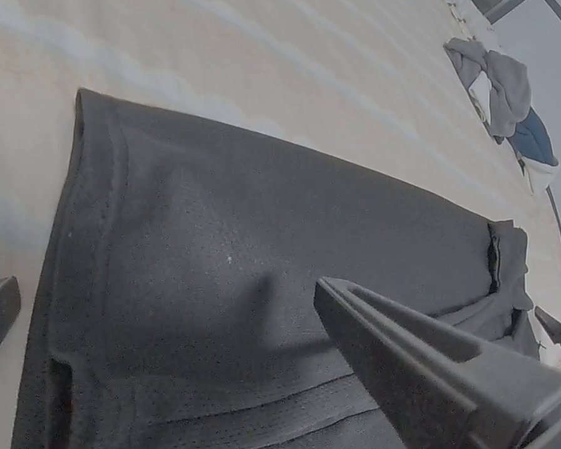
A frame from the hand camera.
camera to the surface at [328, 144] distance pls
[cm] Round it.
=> 20 centimeters
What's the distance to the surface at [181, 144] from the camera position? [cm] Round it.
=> 12 centimeters
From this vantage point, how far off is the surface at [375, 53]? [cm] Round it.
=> 32 centimeters
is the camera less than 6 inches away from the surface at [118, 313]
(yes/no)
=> yes
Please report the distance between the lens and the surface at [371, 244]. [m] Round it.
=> 0.19 meters
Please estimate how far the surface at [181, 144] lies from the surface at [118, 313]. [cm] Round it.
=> 6 centimeters
